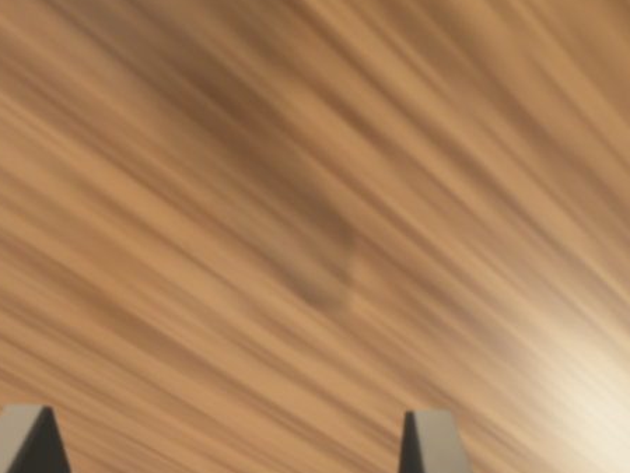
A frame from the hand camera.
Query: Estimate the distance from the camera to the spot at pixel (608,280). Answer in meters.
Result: That's 0.112 metres.
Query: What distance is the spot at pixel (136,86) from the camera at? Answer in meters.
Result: About 0.092 metres.
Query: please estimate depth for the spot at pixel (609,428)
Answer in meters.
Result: It's roughly 0.134 metres from the lens.
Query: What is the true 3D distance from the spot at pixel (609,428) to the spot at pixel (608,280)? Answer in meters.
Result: My estimate is 0.044 metres.
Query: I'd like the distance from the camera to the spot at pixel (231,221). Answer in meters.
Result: Approximately 0.105 metres.
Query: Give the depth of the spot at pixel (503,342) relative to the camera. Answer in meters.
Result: The depth is 0.120 metres.
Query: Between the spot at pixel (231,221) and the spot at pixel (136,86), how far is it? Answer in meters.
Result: Estimated: 0.028 metres.
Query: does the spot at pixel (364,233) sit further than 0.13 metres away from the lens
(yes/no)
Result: no
